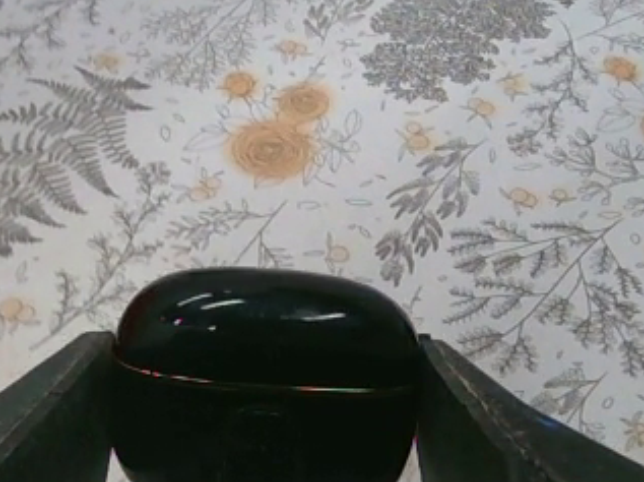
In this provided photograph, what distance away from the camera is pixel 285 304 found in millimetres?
132

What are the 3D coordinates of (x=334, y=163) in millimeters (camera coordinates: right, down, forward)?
(6, -39, 412)

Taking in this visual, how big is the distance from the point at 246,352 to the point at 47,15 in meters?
0.422

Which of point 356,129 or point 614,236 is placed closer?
point 614,236

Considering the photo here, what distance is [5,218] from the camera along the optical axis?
37.7 cm

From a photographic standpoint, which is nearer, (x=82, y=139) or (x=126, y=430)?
(x=126, y=430)

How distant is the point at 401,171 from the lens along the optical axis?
41.1 centimetres

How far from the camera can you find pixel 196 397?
0.128 meters

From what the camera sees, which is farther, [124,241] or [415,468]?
[124,241]

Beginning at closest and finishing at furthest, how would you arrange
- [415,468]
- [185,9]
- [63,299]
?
[415,468] → [63,299] → [185,9]

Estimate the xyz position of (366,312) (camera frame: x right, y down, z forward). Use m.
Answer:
(0.007, 0.012, 0.134)

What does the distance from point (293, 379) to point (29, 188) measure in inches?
11.91

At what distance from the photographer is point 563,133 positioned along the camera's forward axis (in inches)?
17.14

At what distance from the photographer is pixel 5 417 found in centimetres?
9.9

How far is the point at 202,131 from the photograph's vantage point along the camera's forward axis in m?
0.424

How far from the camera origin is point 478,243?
1.251 feet

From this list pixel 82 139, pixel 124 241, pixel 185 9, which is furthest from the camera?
pixel 185 9

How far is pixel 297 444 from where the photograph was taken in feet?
0.428

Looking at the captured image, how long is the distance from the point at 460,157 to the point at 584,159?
0.065 m

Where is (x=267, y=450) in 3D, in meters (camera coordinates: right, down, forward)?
(-0.009, 0.034, 0.130)

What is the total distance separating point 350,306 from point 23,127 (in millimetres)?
339

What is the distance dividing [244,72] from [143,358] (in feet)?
1.146

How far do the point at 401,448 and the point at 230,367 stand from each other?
0.107 ft
